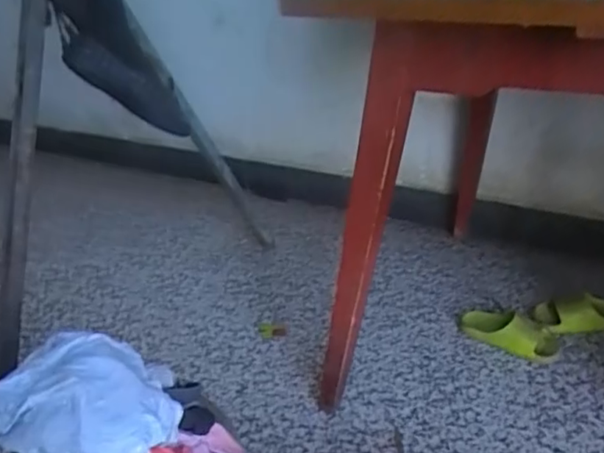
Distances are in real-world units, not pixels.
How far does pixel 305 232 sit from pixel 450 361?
60.2 cm

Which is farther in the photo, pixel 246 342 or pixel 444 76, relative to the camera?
pixel 246 342

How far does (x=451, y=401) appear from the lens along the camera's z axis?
0.926 m

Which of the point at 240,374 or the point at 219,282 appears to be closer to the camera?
the point at 240,374

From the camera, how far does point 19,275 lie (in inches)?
36.47

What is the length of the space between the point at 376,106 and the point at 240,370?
572mm

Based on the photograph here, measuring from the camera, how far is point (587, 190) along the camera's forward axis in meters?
1.247

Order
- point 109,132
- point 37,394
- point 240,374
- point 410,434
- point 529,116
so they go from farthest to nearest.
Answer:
point 109,132
point 529,116
point 240,374
point 410,434
point 37,394

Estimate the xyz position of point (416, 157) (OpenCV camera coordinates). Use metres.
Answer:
(0.254, -0.153, 1.284)

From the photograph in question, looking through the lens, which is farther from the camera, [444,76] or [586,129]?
[586,129]

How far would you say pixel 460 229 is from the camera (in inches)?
54.54

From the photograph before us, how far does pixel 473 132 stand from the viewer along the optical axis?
1.190m

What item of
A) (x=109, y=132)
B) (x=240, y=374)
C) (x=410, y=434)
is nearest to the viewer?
(x=410, y=434)

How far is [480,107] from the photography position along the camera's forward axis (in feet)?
3.688

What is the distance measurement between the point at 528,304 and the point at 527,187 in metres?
0.300

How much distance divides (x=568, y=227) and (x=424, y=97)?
49.5 centimetres

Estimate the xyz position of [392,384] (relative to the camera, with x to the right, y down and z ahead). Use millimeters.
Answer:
(153, 267, 978)

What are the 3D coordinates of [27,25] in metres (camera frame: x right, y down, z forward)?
(-0.498, -0.366, 1.095)

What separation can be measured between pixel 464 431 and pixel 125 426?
530mm

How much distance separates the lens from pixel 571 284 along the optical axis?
116.4 cm

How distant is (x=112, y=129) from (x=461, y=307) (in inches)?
54.43

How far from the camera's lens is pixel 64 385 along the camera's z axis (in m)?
0.585

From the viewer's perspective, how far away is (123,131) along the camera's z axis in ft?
6.484
